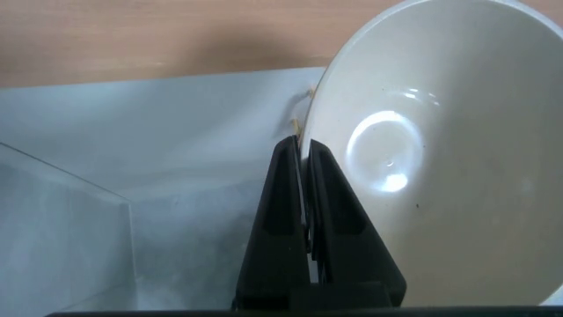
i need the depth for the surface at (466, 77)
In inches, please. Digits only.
5.8

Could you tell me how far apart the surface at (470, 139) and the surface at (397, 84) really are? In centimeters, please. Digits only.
5.0

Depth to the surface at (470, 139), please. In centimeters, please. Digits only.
15.4

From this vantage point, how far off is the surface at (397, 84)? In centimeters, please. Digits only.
15.5

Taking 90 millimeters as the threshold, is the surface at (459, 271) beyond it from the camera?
yes

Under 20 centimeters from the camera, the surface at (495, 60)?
yes

